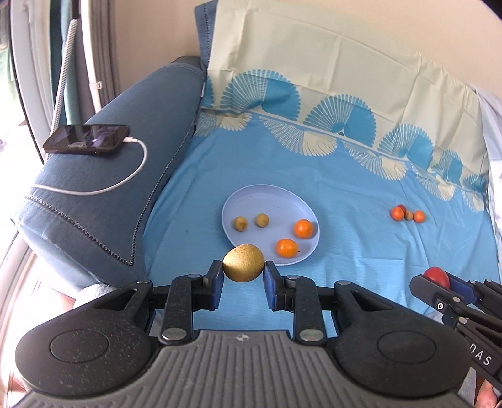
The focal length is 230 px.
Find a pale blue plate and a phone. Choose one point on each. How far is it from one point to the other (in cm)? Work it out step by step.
Pale blue plate: pixel (251, 201), depth ~ 49.5 cm
Phone: pixel (87, 139), depth ~ 30.8 cm
Offset across the image ~ 29.1 cm
Depth offset = 49.5 - 30.8 = 18.7 cm
Straight-line distance = sqrt(offset across the image**2 + depth offset**2) = sqrt(29.1**2 + 18.7**2) = 34.6 cm
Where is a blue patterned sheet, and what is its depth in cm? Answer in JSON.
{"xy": [345, 188], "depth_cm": 59.1}
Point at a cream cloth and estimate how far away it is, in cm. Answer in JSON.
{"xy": [314, 47], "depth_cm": 57.4}
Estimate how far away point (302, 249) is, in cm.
43.4
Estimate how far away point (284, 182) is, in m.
0.57
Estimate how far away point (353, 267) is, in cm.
43.2
